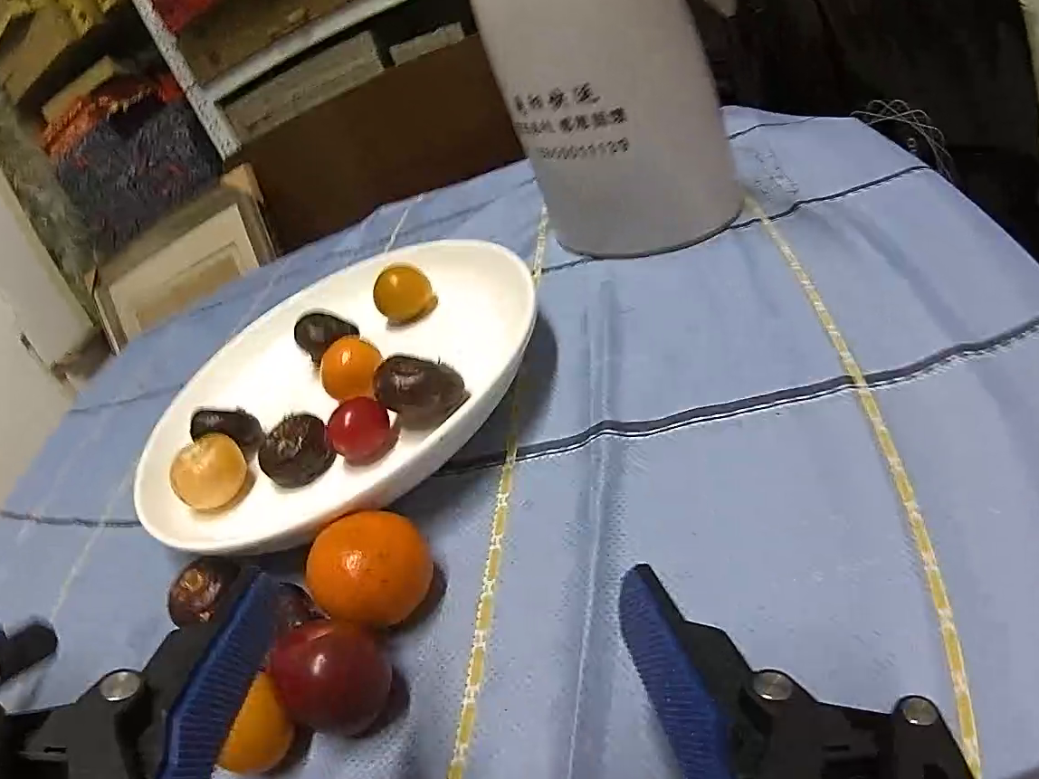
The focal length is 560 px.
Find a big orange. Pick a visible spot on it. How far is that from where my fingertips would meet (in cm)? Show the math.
Where the fingertips would meet: at (454, 582), depth ~ 12.9 cm
Big orange: at (368, 568), depth ~ 18.1 cm
Forward = object depth - fingertip depth = 18.1 - 12.9 = 5.2 cm
Right of the fingertips ~ -2.8 cm
Down from the fingertips ~ 1.0 cm
Straight-line distance = sqrt(forward**2 + right**2 + down**2) = sqrt(5.2**2 + (-2.8)**2 + 1.0**2) = 6.0 cm
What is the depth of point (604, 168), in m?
0.291
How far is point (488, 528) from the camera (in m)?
0.217
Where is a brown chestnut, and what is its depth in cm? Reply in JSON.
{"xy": [197, 591], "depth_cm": 22.3}
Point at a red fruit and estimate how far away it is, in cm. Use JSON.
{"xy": [329, 672], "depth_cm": 15.5}
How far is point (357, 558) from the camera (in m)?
0.183
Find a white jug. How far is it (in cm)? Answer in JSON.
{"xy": [610, 66], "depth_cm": 24.8}
